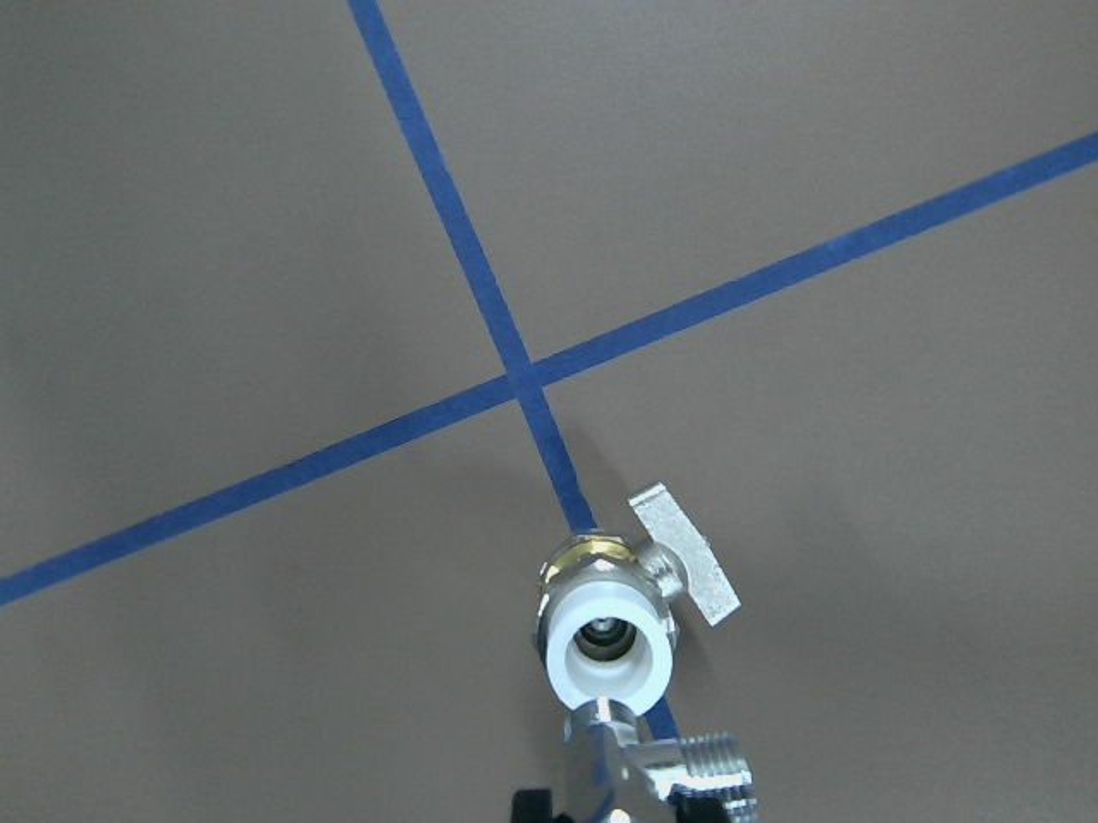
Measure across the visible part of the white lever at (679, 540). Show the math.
Actual size ≈ 4.9 cm
Endpoints: (646, 490), (729, 614)
Apparent size = √((729 − 646)² + (614 − 490)²) = 149 px
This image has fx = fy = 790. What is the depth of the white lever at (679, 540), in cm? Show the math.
Depth = focal length × actual size / apparent size = 790 × 4.9 / 149 = 26.0 cm
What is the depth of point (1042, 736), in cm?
30.0
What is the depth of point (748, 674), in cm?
30.3
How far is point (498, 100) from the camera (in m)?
0.30
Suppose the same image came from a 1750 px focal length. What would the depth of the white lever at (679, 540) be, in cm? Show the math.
Depth = focal length × actual size / apparent size = 1750 × 4.9 / 149 = 57.6 cm
